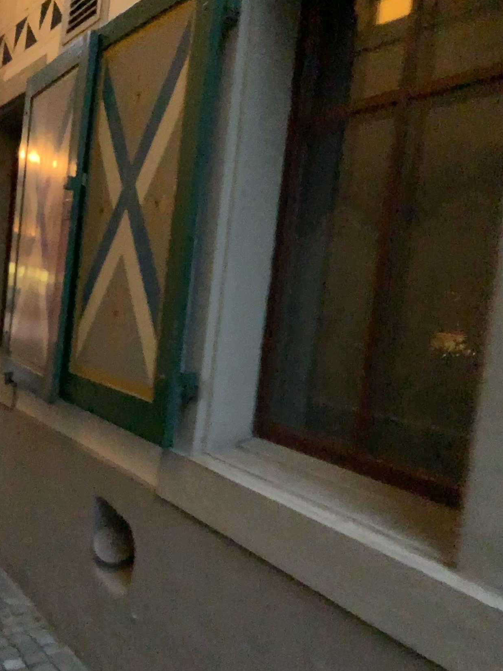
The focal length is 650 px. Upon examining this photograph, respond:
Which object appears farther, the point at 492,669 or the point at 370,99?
the point at 370,99

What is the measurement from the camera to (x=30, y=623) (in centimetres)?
268

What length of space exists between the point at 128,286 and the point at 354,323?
2.78 feet

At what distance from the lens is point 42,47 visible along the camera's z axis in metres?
3.39

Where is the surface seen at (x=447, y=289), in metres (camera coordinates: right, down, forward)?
(0.47, -0.11, 1.58)

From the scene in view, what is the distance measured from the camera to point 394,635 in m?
1.29

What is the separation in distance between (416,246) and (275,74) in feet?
2.49

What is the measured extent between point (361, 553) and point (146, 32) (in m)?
1.90

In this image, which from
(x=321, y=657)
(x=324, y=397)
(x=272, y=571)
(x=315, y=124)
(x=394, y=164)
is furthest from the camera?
(x=315, y=124)

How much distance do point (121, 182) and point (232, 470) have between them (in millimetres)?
1142

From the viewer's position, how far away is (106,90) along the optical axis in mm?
2536

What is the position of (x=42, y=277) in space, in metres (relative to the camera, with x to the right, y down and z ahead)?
(-0.97, -0.27, 3.04)

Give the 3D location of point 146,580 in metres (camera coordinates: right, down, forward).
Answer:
(-0.34, 0.80, 2.12)

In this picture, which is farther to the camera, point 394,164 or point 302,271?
point 302,271

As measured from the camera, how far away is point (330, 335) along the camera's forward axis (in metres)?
1.90

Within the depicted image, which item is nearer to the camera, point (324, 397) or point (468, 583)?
point (468, 583)

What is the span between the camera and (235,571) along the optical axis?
1.73 meters

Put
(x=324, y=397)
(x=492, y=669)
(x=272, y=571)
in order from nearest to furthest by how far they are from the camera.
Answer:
1. (x=492, y=669)
2. (x=272, y=571)
3. (x=324, y=397)

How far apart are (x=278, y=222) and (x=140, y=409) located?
2.51ft

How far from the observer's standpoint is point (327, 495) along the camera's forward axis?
1.60 meters

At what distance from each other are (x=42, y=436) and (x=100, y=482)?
633 millimetres

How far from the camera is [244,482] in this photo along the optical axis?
5.66 feet

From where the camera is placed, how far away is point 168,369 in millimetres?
1967
